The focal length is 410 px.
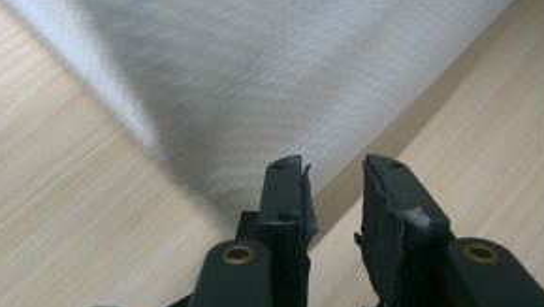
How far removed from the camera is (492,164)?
0.552ft

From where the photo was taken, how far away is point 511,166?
0.167 m

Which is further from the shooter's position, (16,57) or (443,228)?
(16,57)

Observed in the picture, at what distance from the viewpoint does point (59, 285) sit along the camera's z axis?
154 millimetres

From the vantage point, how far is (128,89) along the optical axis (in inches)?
7.37

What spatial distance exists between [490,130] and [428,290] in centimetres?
13.0

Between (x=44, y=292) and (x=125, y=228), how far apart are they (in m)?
0.035

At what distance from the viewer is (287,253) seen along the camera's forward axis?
0.075 metres

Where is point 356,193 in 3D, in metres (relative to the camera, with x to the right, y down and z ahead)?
(0.035, 0.016, 0.168)

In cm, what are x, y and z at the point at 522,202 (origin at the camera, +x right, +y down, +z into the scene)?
(10.3, 2.0, 16.0)

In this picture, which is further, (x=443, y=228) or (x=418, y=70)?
(x=418, y=70)

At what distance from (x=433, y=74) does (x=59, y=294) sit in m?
0.184

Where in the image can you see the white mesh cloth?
(279, 38)

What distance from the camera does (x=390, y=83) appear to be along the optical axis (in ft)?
0.625

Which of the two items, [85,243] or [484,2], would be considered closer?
[85,243]

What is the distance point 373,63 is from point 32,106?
15.8 centimetres

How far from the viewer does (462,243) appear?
67 millimetres

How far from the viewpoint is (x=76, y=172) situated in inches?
6.85
